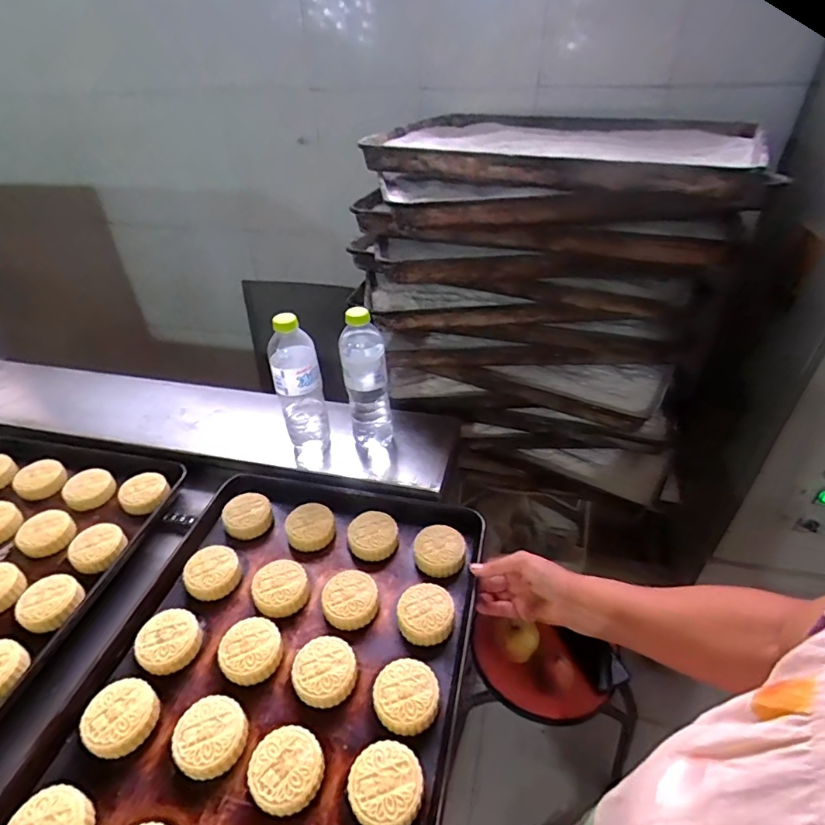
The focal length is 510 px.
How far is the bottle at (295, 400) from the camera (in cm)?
73.9
